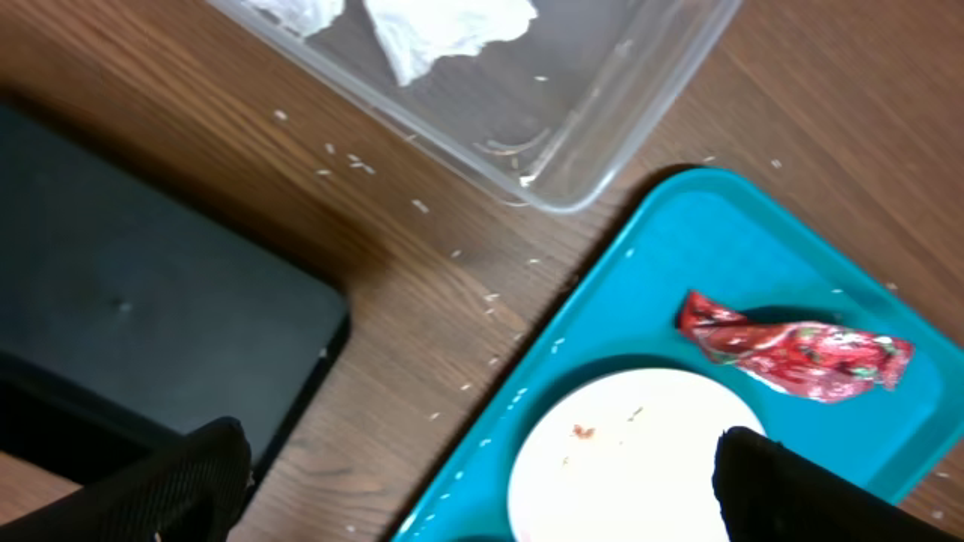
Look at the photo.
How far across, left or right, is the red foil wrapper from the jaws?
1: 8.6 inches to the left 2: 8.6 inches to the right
2
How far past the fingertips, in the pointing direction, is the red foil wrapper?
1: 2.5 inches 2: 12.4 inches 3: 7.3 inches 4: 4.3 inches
3
